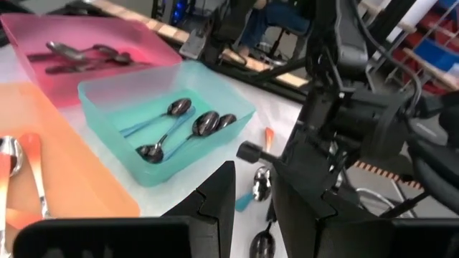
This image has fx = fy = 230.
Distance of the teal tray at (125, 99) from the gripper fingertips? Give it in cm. 37.0 centimetres.
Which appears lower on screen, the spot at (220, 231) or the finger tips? The spot at (220, 231).
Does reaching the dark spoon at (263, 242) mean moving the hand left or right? Right.
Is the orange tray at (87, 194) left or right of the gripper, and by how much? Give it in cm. 19.3 centimetres left.
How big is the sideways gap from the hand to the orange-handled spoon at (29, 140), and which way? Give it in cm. 28.1 centimetres left.
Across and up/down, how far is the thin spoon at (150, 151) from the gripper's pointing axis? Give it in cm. 13.5 centimetres left and 9.5 centimetres down.
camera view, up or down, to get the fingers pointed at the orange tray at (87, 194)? Down.
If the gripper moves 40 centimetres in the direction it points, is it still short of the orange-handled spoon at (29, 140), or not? No.
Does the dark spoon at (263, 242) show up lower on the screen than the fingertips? Yes.
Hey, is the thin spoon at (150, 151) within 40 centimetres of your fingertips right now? Yes.
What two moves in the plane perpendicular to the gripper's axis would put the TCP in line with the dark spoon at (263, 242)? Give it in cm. 3.1 centimetres right and 18.7 centimetres down.
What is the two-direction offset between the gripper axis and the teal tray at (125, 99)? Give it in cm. 20.1 centimetres left and 3.2 centimetres down.
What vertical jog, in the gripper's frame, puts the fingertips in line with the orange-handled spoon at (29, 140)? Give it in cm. 6.1 centimetres down.
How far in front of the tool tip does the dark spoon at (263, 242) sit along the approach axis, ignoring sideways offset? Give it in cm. 14.0 centimetres.
